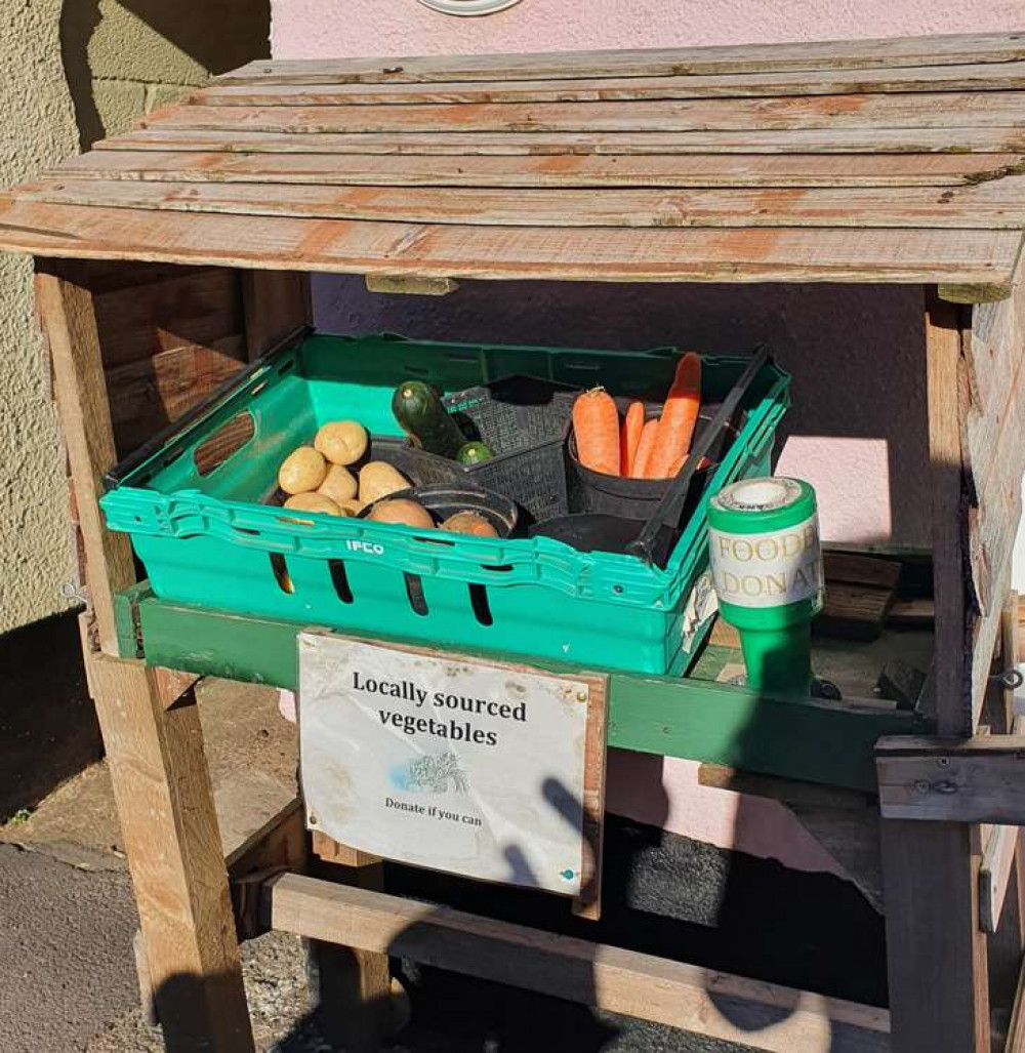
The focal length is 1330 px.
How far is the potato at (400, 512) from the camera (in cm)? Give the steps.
Edge pixels: (366, 515), (435, 524)
True size: about 13.9 cm
Size in pixels = sqrt((435 - 366)^2 + (524 - 515)^2) = 70 px
Distance = focal length * true size / size in pixels = 1330 * 13.9 / 70 = 264.1 cm
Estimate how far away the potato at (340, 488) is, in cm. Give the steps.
Edge pixels: (320, 484), (357, 499)
True size: about 8.7 cm
Size in pixels = sqrt((357 - 320)^2 + (499 - 484)^2) = 40 px
Distance = focal length * true size / size in pixels = 1330 * 8.7 / 40 = 289.3 cm
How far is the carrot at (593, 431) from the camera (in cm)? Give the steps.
Edge pixels: (598, 387), (602, 474)
True size: about 18.2 cm
Size in pixels = sqrt((602 - 598)^2 + (474 - 387)^2) = 87 px
Distance = focal length * true size / size in pixels = 1330 * 18.2 / 87 = 278.2 cm
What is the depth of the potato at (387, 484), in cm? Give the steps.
Edge pixels: (359, 501), (408, 480)
True size: about 11.7 cm
Size in pixels = sqrt((408 - 359)^2 + (501 - 480)^2) = 53 px
Distance = focal length * true size / size in pixels = 1330 * 11.7 / 53 = 293.6 cm
